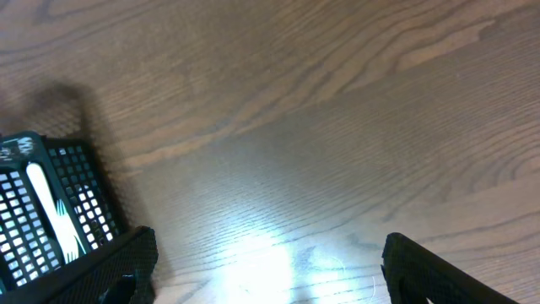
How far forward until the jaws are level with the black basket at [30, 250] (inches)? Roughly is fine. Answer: About 8 inches.
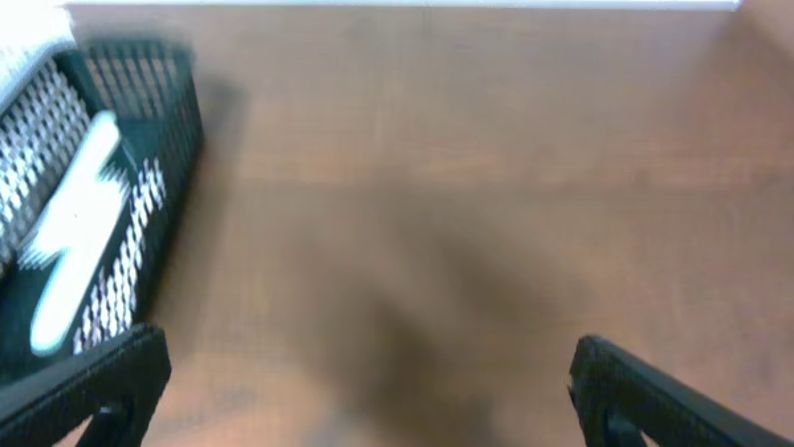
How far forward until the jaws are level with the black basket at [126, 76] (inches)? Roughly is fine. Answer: About 13 inches.
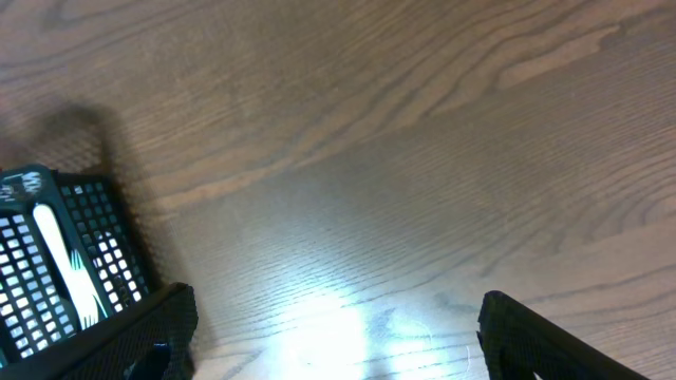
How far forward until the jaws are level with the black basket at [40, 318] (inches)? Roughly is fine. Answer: About 8 inches.
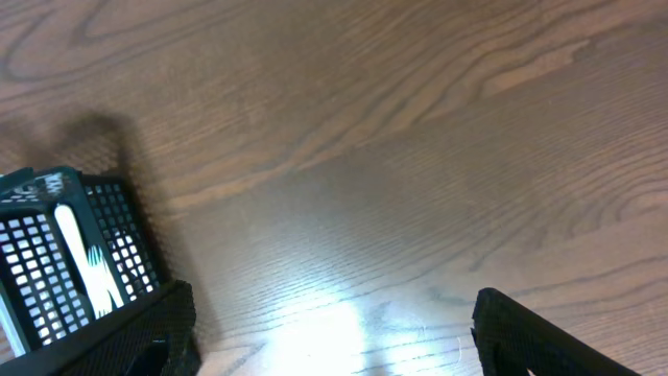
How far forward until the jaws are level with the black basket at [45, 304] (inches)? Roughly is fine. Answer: About 8 inches.
